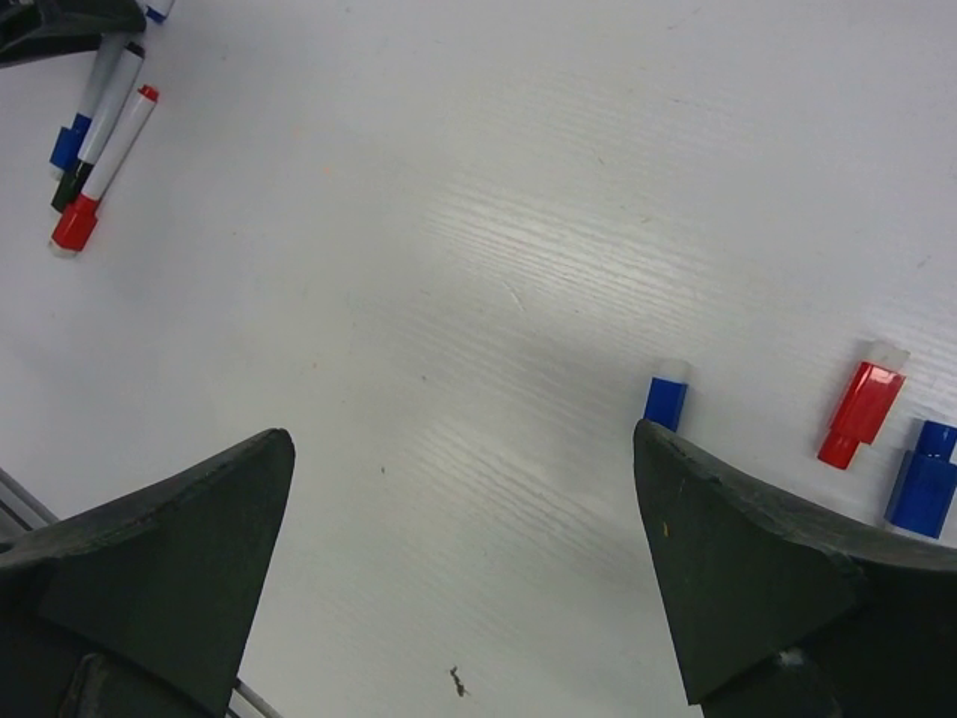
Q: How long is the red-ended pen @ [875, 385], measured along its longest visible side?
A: Around 39 millimetres.
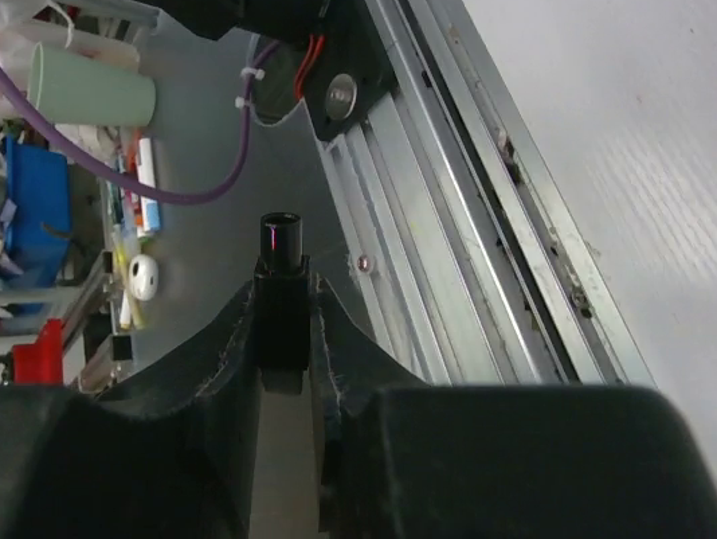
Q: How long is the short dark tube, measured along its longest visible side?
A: Around 15 millimetres.
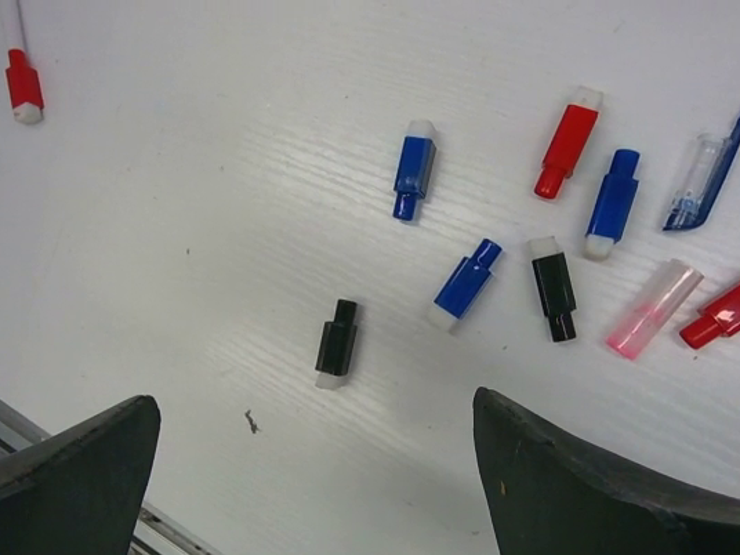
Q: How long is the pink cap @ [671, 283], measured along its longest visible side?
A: Around 39 millimetres.
